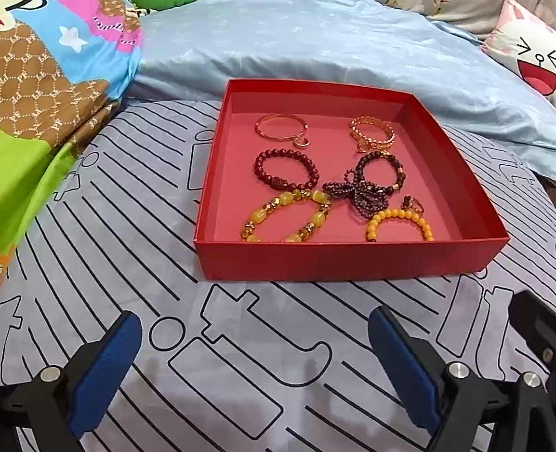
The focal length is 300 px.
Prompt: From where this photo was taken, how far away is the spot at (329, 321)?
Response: 19.5 cm

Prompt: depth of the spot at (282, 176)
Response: 28.4 cm

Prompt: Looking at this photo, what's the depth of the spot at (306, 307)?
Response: 20.1 cm

